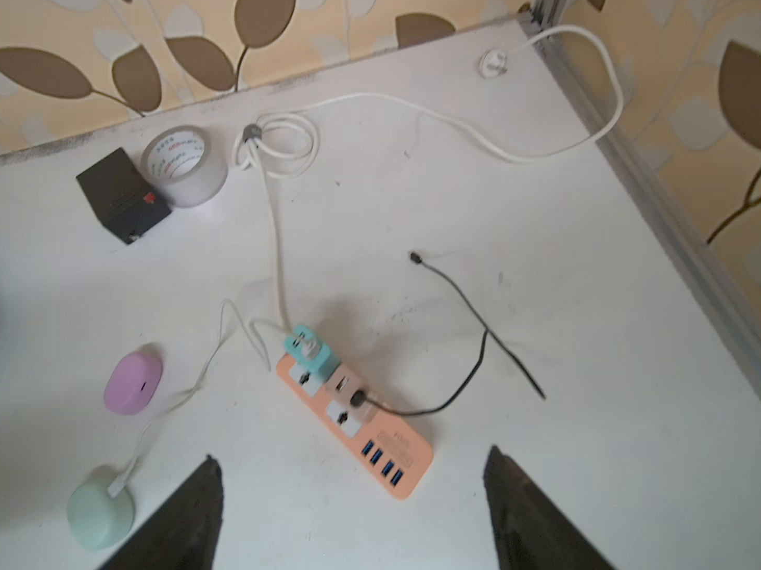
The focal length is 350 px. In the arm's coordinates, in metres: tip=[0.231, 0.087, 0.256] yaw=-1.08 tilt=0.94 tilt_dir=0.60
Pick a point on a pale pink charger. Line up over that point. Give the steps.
Pale pink charger: at (132, 383)
Spot straight below the gripper: (391, 475)
Offset right in the picture ≈ -0.271 m
Offset up in the picture ≈ 0.079 m
Picture right, in the arm's axes = (cos(yaw), sin(yaw)) = (cos(-1.08), sin(-1.08)) = (0.471, -0.882)
Picture up, in the arm's axes = (-sin(yaw), cos(yaw)) = (0.882, 0.471)
Move = offset right · picture right + offset up · picture up = -0.271 · (0.471, -0.882) + 0.079 · (0.882, 0.471) = (-0.058, 0.276) m
Target = tip + move = (0.231, 0.087) + (-0.058, 0.276) = (0.173, 0.363) m
Length of the move = √((-0.058)² + 0.276²) = 0.282 m
Lined up already (within 0.02 m)? 0.282 ≥ 0.02, so no
